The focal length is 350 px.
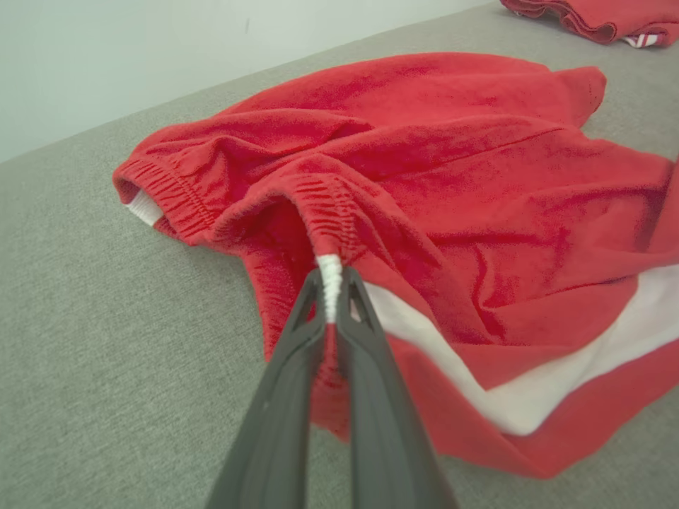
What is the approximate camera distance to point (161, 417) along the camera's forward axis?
0.461ft

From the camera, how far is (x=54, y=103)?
405 millimetres

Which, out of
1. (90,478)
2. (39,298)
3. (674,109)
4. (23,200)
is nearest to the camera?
(90,478)

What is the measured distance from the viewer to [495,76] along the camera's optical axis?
25.2 centimetres

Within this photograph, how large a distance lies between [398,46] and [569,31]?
19.1 cm

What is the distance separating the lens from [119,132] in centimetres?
28.9

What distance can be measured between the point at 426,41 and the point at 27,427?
0.447 meters

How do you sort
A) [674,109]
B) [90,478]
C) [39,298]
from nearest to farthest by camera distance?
[90,478] < [39,298] < [674,109]

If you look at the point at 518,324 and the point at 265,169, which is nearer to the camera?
the point at 518,324

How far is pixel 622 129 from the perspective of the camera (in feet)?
0.846

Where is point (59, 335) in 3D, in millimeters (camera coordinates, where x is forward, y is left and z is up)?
(163, 142, -41)

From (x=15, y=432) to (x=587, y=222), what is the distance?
0.299m

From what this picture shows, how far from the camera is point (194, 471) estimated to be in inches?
5.11

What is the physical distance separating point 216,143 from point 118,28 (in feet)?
1.193

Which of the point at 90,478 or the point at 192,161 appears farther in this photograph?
the point at 192,161

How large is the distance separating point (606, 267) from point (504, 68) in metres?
0.177

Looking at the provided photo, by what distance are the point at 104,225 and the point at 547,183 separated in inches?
10.61

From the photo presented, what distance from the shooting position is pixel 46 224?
0.214 m

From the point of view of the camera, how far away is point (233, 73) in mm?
502

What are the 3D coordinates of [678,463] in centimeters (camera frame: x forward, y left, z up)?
(13.8, -14.6, -9.0)

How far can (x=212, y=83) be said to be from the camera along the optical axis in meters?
0.496

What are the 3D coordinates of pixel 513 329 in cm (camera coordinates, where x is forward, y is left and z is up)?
(15.3, -7.8, -3.3)

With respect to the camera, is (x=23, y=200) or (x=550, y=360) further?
(x=23, y=200)
